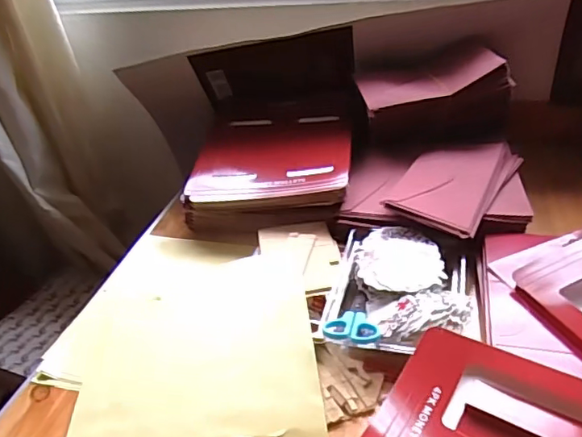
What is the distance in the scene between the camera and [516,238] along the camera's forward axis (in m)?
0.578

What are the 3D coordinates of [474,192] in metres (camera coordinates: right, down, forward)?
(0.208, -0.030, 0.607)

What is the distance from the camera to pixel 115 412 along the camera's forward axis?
460 mm

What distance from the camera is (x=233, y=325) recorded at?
0.528m

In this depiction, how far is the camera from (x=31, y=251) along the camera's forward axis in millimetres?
1197

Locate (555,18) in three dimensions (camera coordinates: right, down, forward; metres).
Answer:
(0.350, -0.264, 0.709)

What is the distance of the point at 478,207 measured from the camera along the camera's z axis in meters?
0.586

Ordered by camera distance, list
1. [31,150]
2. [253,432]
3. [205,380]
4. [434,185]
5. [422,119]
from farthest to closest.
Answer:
[31,150] → [422,119] → [434,185] → [205,380] → [253,432]

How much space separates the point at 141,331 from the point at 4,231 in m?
0.793

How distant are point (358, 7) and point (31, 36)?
20.30 inches

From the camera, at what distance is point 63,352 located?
20.64 inches

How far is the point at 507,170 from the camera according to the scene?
0.644 metres

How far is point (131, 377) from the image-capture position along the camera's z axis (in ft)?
1.605

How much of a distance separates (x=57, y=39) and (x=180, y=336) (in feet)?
1.941

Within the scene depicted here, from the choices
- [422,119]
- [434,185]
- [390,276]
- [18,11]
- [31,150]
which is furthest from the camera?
[31,150]

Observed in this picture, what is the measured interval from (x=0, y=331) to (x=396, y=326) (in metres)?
0.745

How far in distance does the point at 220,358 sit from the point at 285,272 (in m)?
0.118

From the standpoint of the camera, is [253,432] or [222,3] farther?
[222,3]

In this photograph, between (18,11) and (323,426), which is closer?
(323,426)

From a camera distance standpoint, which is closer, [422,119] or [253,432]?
[253,432]

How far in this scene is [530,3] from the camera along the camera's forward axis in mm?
704

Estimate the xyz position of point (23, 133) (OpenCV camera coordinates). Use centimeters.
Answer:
(-44.7, -14.2, 89.7)

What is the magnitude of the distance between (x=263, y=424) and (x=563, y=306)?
271 millimetres
